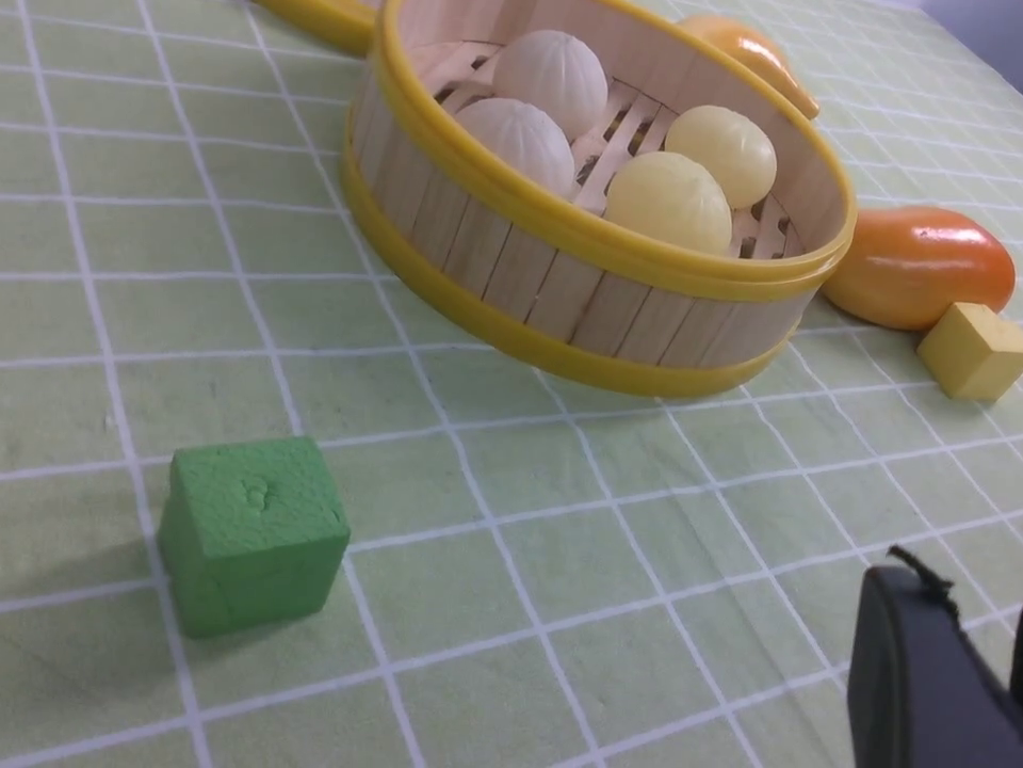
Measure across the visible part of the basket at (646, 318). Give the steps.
Actual span ≈ 19.4 cm
Opposite edges: (361, 84), (815, 292)
Apparent span = sqrt((815 - 361)^2 + (292 - 84)^2) = 499 px
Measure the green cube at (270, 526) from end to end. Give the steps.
Actual span ≈ 4.8 cm
Opposite edges: (160, 550), (343, 511)
Apparent span = sqrt((343 - 160)^2 + (550 - 511)^2) = 187 px
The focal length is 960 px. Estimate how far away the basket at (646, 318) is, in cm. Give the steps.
Depth = focal length * actual span / apparent span = 960 * 19.4 / 499 = 37.3 cm
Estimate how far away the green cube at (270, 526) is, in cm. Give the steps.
Depth = focal length * actual span / apparent span = 960 * 4.8 / 187 = 24.6 cm
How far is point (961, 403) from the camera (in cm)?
46.9
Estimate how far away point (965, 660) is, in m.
0.093
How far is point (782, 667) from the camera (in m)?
0.310
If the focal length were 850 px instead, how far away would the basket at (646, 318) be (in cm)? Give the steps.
Depth = focal length * actual span / apparent span = 850 * 19.4 / 499 = 33.0 cm
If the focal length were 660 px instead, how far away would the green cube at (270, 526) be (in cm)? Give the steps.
Depth = focal length * actual span / apparent span = 660 * 4.8 / 187 = 16.9 cm
